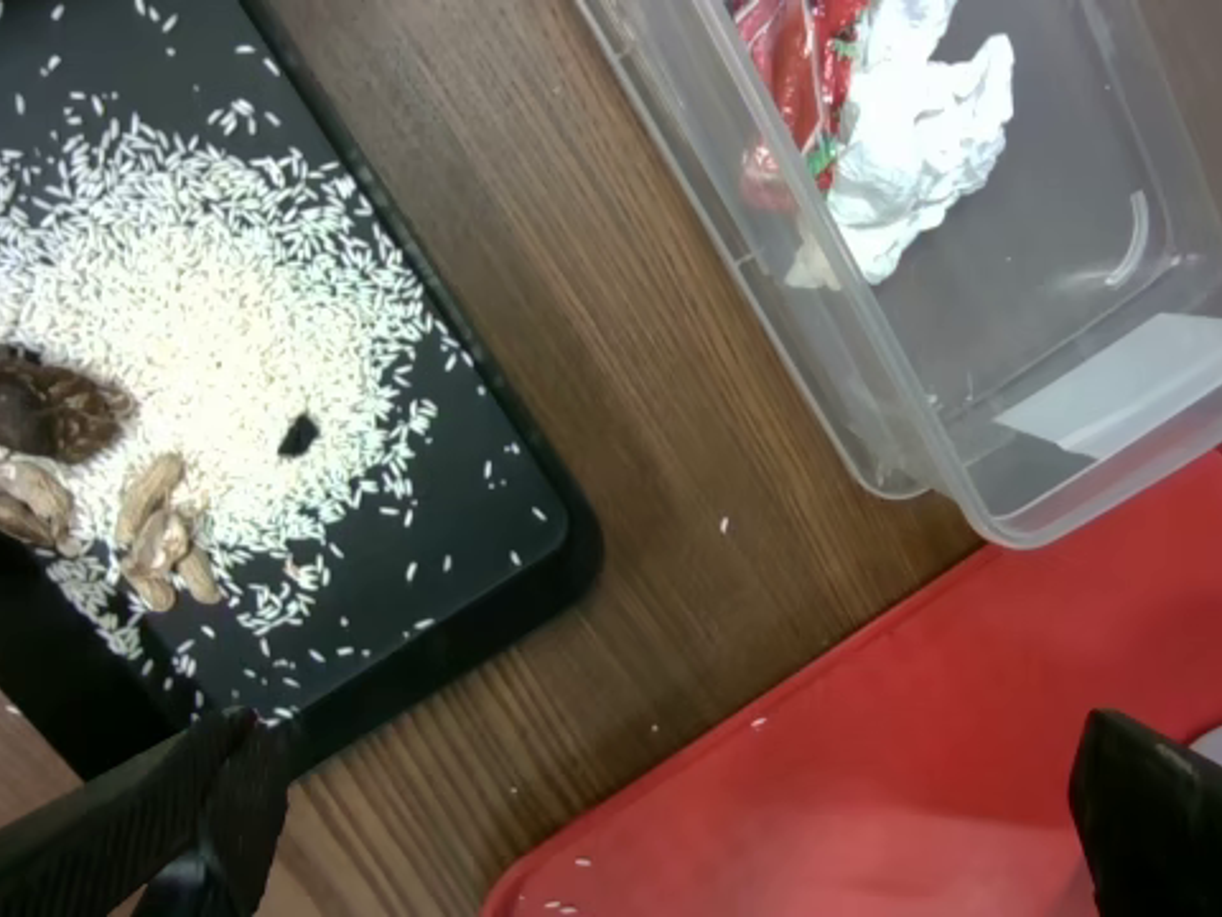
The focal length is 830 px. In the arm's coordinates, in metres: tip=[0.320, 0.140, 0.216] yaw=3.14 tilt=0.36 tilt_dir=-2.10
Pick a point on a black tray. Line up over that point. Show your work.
Black tray: at (103, 711)
Spot straight below the gripper: (565, 466)
Offset right in the picture ≈ -0.167 m
Offset up in the picture ≈ -0.085 m
Picture right, in the arm's axes = (cos(yaw), sin(yaw)) = (cos(3.14), sin(3.14)) = (-1.000, 0.002)
Picture up, in the arm's axes = (-sin(yaw), cos(yaw)) = (-0.002, -1.000)
Move = offset right * picture right + offset up * picture up = -0.167 * (-1.000, 0.002) + (-0.085) * (-0.002, -1.000) = (0.167, 0.085) m
Target = tip + move = (0.320, 0.140) + (0.167, 0.085) = (0.487, 0.225) m
Distance to move = sqrt(0.167^2 + 0.085^2) = 0.187 m
Already lined up (within 0.02 m)? 0.187 >= 0.02, so no
